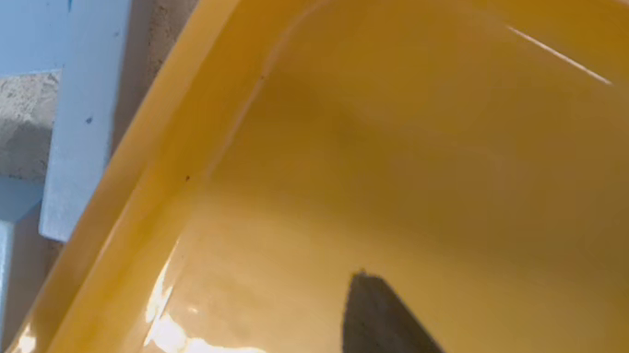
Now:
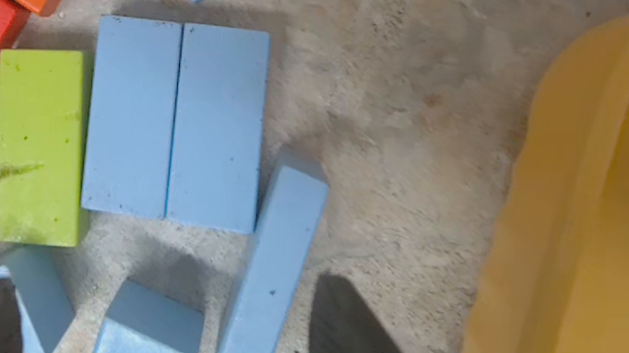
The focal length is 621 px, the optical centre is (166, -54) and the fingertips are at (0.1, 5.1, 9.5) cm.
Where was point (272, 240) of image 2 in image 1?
[76, 56]
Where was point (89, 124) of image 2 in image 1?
out of view
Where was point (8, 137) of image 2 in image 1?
out of view
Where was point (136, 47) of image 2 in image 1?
out of view
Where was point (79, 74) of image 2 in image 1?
out of view
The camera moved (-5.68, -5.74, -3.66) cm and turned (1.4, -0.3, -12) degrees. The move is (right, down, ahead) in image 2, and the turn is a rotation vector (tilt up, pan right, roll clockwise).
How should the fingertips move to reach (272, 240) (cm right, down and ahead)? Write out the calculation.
Match in image 1: (76, 56)
Lens distortion: small
With the camera's turn undone = (76, 56) rotated by (-1.4, 0.3, 12) degrees = (56, 51)
Parallax in x = 56 - 272 = -216 px
Pixels from centre = 56 - 166 = -110 px
Depth = (focal length * move right - pixels from centre * move ahead) / parallax = (621 * (-5.68) - (-110) * (-3.66)) / (-216) = (-3527.28 - 402.6) / (-216) = -3929.88 / (-216) = 18.2 cm
Right of the camera ~ 3.1 cm
Down from the camera ~ 8.0 cm
From the fingertips = (right, down, depth) - fingertips = (3.1, 8.0, 18.2) - (0.1, 5.1, 9.5) = (3.0, 2.9, 8.7) cm
Between the fingers? no
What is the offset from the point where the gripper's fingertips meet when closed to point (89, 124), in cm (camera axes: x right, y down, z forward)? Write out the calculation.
Match in image 1: out of view, so can't triangulate
Estimated depth ~ 21.6 cm
Right of the camera ~ -2.7 cm
Down from the camera ~ 5.8 cm
From the fingertips = (right, down, depth) - fingertips = (-2.7, 5.8, 21.6) - (0.1, 5.1, 9.5) = (-2.8, 0.7, 12.1) cm
Between the fingers? no
